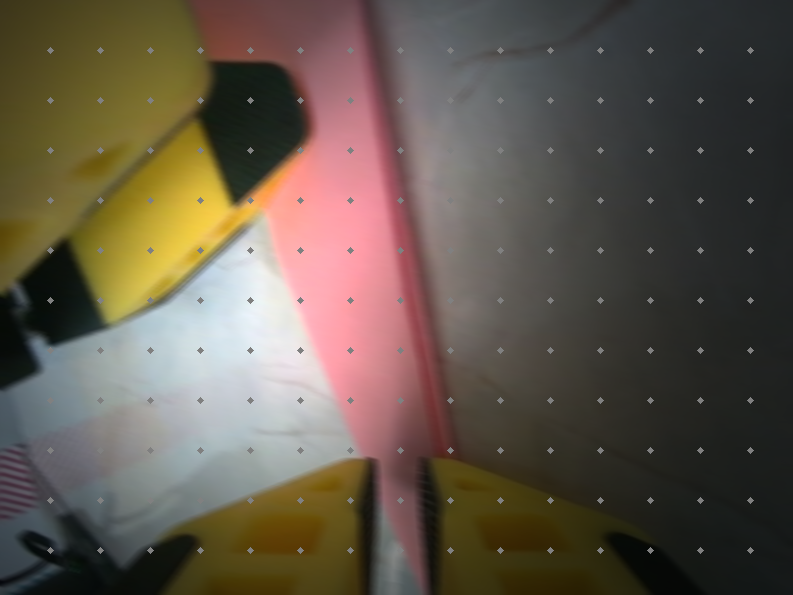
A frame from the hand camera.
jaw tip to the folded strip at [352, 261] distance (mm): 44
